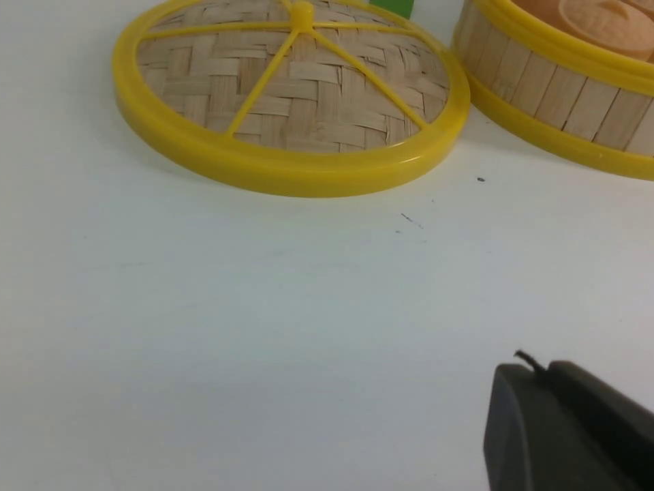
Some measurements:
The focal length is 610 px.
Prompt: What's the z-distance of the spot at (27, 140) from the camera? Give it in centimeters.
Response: 34.7 centimeters

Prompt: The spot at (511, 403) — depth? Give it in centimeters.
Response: 10.5 centimeters

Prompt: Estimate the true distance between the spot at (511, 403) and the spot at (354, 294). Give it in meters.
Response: 0.197 meters

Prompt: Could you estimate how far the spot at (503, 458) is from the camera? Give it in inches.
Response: 4.3 inches

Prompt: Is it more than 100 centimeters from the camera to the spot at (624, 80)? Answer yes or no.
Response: No

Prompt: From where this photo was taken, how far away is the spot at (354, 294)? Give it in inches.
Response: 11.9 inches

